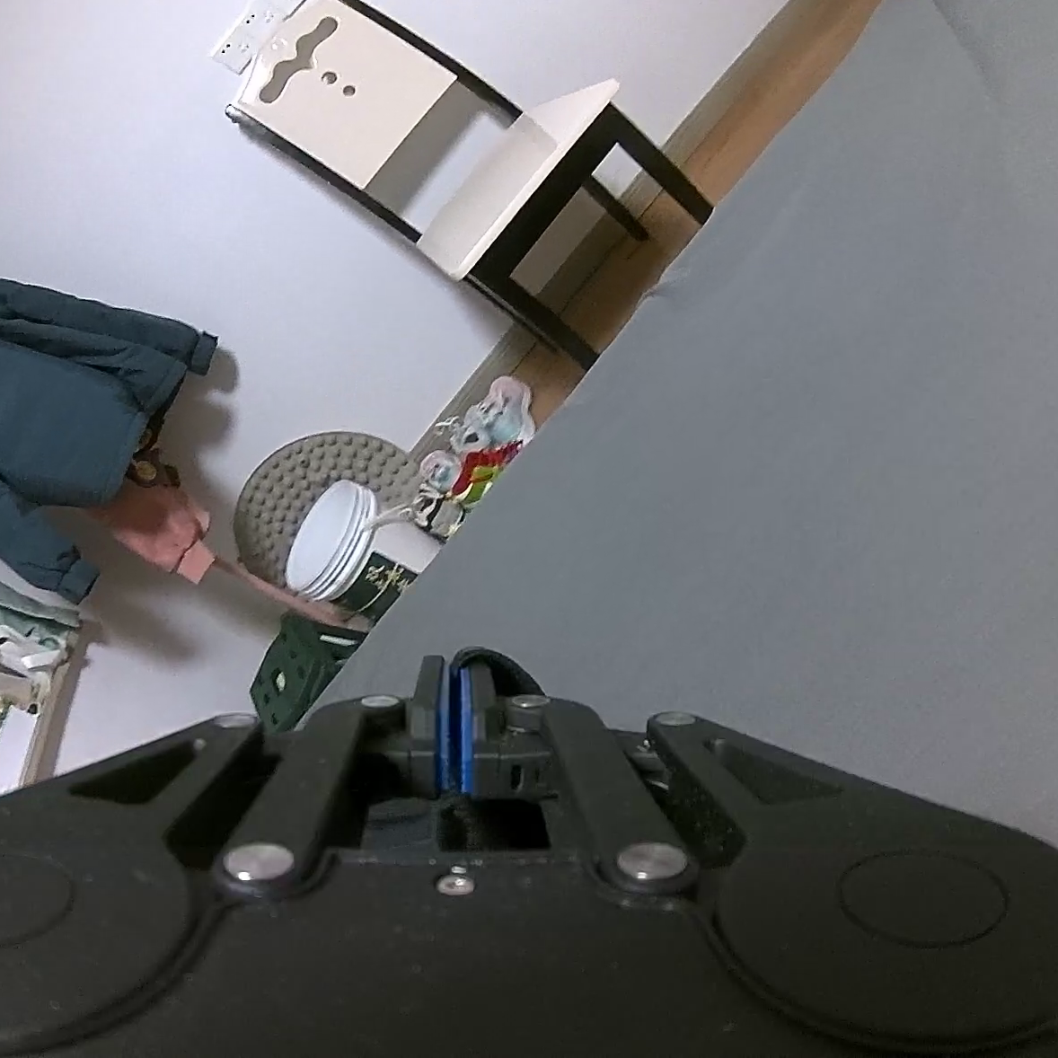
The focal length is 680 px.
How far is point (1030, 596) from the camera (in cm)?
15.0
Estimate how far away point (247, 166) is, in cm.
120.1
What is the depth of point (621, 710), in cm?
26.6
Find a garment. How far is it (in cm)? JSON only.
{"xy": [18, 399], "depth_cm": 96.5}
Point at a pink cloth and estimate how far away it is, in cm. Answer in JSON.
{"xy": [163, 524], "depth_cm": 119.8}
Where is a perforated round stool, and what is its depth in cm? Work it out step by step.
Pixel: (287, 484)
Endpoints: (238, 546), (391, 443)
Size in the image = √((391 − 238)² + (546 − 443)²) = 184 px
Real size ≈ 43.2 cm
Distance from the camera = focal length × real size / size in the image = 680 × 43.2 / 184 = 159.7 cm
